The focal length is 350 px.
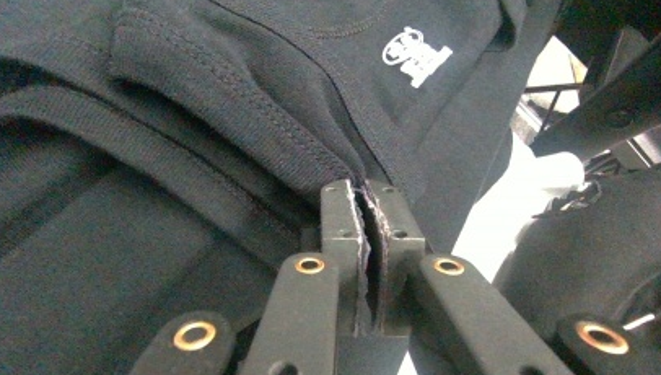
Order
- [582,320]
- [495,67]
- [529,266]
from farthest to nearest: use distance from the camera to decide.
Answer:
[529,266] → [495,67] → [582,320]

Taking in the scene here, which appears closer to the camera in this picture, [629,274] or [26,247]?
[26,247]

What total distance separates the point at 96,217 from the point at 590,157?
0.53 metres

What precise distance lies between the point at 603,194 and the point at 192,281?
27.0 centimetres

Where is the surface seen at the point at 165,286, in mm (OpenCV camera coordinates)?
(-49, 29, 103)

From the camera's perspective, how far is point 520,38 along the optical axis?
8.64 inches

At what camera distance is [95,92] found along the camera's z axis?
95 millimetres

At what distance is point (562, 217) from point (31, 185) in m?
0.29

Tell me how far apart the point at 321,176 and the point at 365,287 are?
3.0cm

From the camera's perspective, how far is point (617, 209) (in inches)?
9.22

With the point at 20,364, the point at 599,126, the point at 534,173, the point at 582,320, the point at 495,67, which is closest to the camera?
the point at 582,320

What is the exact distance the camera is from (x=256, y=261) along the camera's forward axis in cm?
11.7

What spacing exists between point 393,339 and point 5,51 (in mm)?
137

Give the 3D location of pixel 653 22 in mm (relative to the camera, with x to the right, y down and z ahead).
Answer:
(813, -416, 898)

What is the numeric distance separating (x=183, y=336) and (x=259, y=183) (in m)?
0.07

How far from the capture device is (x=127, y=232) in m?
0.10

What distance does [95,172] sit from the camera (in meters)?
0.10

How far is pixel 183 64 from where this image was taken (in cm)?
9.1

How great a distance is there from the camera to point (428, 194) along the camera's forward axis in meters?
0.15

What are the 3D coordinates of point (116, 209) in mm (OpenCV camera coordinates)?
(-64, 7, 104)

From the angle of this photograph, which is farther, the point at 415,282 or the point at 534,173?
the point at 534,173

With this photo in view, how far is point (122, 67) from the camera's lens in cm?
9.2

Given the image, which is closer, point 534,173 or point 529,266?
point 529,266
